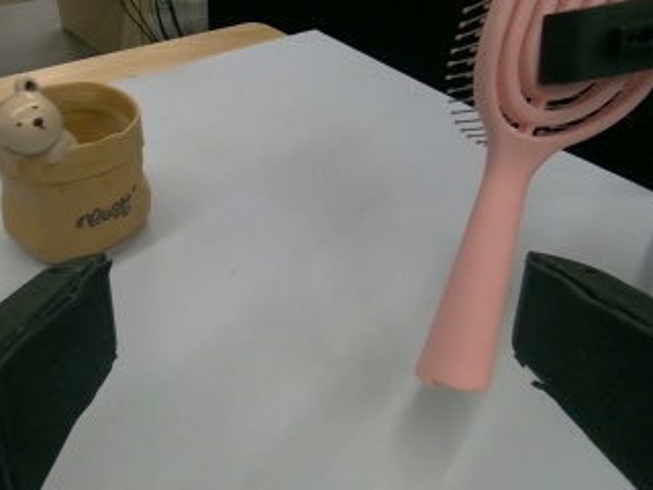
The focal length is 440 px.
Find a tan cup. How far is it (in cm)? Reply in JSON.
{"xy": [76, 199], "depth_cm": 23.1}
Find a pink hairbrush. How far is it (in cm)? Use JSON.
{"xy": [539, 117], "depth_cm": 16.2}
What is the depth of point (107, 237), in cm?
26.0
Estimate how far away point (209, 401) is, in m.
0.216
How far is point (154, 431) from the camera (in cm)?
20.2
